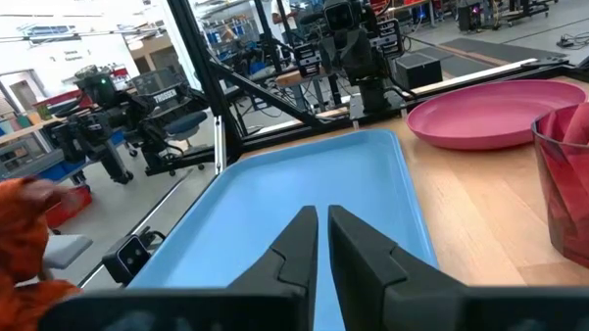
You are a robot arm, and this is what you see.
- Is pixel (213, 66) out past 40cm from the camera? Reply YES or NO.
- YES
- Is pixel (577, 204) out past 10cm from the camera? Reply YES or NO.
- YES
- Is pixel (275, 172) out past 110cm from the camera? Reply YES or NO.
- NO
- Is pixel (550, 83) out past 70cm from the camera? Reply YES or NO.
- NO
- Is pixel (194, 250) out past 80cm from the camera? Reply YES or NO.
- NO
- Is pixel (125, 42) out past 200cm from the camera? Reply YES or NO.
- YES
